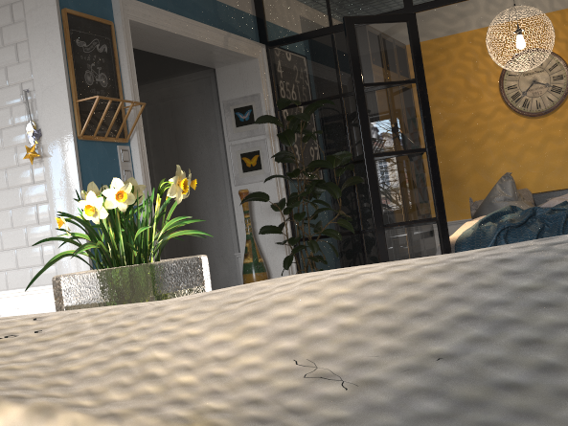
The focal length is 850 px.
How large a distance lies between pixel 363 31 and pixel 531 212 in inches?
82.1

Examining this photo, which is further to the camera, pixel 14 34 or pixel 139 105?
pixel 139 105

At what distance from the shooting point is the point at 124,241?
1579 millimetres

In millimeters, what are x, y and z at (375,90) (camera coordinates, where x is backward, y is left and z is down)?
(-6635, -718, -959)

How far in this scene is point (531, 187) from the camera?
357 inches

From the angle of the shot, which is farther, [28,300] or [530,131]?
[530,131]

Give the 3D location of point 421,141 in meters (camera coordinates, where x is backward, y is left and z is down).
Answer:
(-6.75, -1.09, -0.57)

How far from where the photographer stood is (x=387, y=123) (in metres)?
6.65

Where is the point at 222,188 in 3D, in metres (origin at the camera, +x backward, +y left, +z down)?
(-7.81, 0.57, -0.23)

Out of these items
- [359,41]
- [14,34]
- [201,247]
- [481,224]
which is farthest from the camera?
[201,247]

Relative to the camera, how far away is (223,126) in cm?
738

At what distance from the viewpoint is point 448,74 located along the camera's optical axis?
9.39 meters

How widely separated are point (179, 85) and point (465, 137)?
3297 millimetres

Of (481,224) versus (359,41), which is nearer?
(359,41)

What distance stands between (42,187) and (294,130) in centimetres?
240

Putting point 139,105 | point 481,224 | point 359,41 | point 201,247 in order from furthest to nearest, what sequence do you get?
point 201,247
point 481,224
point 359,41
point 139,105

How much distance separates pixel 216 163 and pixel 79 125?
3048 millimetres

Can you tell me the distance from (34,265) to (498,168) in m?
5.76

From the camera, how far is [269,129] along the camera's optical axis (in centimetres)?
723

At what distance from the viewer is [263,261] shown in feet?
23.2

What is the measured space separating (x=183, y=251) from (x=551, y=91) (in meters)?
4.18

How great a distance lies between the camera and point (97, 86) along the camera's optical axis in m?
5.05

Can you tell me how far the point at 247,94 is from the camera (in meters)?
7.27
